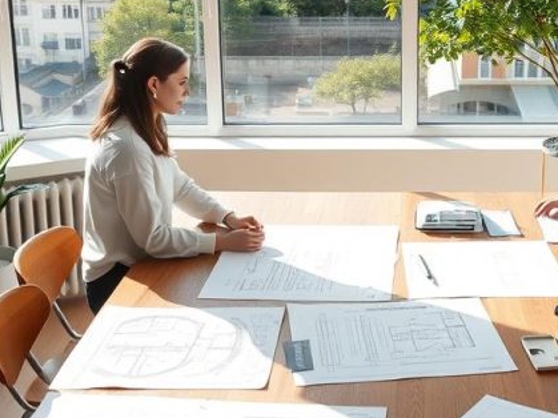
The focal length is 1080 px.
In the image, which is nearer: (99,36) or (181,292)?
(181,292)

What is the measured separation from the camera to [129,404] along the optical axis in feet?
7.37

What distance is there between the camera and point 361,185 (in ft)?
17.1

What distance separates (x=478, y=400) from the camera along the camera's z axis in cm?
219

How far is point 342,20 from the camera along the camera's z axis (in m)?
5.26

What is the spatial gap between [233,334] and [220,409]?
36cm

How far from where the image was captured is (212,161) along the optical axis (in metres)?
5.21

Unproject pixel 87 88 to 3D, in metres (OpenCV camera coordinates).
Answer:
(-0.92, -0.58, 5.31)

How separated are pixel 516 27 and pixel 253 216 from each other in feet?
5.38

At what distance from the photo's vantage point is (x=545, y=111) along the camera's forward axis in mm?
5308

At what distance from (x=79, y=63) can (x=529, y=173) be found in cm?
222

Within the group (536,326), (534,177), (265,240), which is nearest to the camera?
(536,326)

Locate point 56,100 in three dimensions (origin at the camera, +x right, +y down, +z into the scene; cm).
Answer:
(-106, -52, 530)

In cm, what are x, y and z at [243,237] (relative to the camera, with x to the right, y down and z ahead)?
(-10, 8, 309)

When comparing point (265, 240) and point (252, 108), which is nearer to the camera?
point (265, 240)

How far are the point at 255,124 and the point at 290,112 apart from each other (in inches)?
7.5

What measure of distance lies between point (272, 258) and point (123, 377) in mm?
771

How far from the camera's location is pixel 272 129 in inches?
213

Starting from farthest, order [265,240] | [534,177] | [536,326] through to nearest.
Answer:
1. [534,177]
2. [265,240]
3. [536,326]

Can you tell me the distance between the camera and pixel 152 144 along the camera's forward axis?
10.7 ft

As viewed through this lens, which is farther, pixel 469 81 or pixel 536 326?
pixel 469 81

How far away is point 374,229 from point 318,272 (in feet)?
1.34

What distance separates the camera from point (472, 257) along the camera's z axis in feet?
9.78
